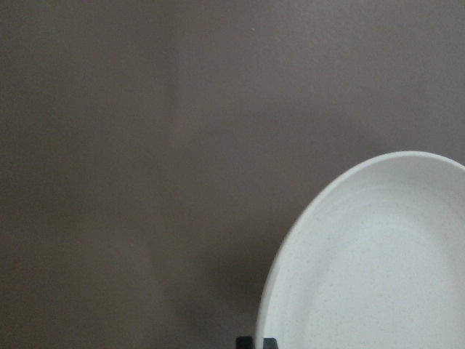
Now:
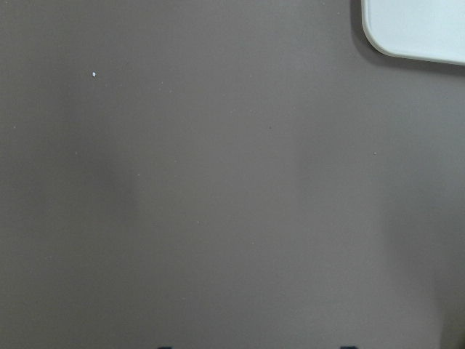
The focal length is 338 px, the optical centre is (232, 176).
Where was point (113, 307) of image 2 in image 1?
out of view
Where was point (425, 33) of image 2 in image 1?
out of view
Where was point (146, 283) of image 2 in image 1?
out of view
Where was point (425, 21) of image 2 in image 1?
out of view
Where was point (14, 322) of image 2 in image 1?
out of view
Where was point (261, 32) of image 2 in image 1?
out of view
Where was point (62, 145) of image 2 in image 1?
out of view
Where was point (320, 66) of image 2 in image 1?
out of view
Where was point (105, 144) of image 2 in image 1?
out of view
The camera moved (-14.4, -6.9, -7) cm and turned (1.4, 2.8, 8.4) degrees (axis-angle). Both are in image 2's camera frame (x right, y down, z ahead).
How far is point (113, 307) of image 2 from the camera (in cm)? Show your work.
Same point in image 1: out of view, so can't triangulate
Estimated depth ≈ 26.5 cm
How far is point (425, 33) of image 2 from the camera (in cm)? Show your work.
Same point in image 1: out of view, so can't triangulate
Estimated depth ≈ 34.8 cm
